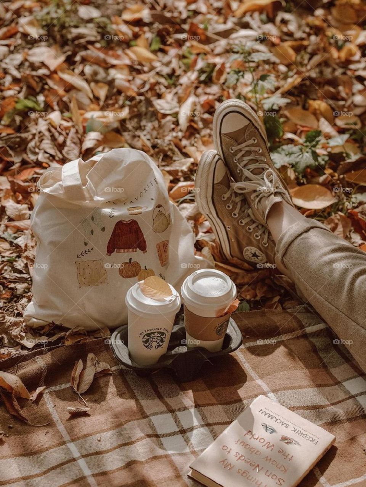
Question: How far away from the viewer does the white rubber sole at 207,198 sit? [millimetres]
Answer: 1460 millimetres.

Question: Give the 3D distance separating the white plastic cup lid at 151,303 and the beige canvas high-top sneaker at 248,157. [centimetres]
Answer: roughly 47.6 centimetres

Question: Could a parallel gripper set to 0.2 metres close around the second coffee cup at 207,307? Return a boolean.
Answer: True

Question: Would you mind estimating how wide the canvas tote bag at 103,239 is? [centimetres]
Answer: Looks like 34.1 centimetres.

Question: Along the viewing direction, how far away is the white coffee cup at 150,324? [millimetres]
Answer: 1158 millimetres or so.

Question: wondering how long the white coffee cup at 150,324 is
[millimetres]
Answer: It measures roughly 131 millimetres.

